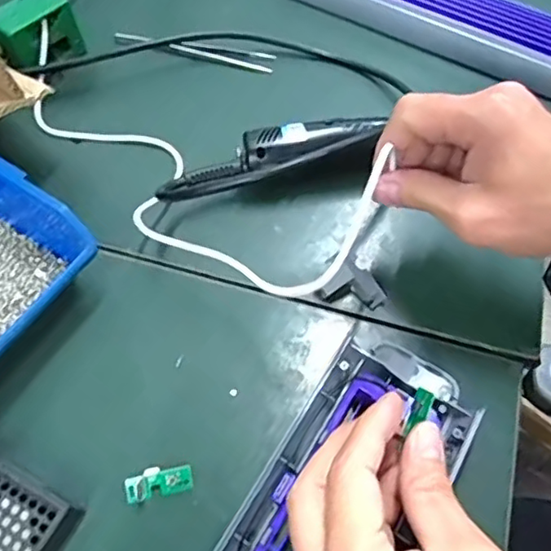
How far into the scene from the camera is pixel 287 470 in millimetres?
324

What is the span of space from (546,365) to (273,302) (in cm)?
53.4

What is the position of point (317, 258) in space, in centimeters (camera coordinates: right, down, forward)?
(3.0, -1.3, 41.9)

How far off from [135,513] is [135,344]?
3.68 inches

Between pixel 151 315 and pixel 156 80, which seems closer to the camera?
pixel 151 315

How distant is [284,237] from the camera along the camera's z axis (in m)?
0.42

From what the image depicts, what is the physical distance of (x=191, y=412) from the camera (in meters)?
0.36

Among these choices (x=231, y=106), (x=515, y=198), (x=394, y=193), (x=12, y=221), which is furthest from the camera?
(x=231, y=106)

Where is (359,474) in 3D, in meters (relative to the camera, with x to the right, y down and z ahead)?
(0.034, 0.079, 0.250)

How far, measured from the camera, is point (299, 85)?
0.47 meters

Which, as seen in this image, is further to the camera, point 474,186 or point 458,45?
point 458,45

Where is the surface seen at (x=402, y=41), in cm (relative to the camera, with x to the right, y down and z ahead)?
(11.0, -20.2, 49.2)

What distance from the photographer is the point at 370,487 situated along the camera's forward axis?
0.813 feet

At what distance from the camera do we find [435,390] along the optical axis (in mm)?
357

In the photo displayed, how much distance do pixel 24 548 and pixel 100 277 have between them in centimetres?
15.1

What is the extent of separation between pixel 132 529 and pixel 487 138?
0.873 feet

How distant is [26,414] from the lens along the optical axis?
1.202 ft

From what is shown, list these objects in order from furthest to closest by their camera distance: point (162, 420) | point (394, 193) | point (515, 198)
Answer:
point (162, 420)
point (394, 193)
point (515, 198)

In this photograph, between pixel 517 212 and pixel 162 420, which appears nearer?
pixel 517 212

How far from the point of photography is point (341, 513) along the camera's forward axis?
9.51 inches

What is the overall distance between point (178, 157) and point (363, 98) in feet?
0.51

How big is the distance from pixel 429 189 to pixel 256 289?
0.446 feet

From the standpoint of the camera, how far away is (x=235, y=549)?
0.31m
